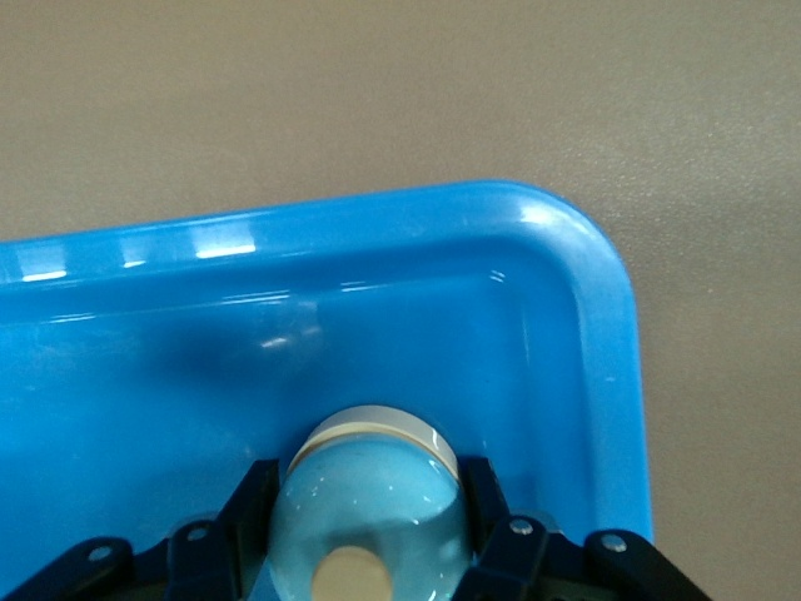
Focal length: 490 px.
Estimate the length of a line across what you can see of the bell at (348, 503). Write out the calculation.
Actual size ≈ 5.1 cm
Edges: (275, 503), (464, 503)
Size in the image = 464 - 275 = 189 px
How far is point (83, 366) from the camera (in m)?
0.165
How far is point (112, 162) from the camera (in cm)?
16.2
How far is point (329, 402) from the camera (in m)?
0.158
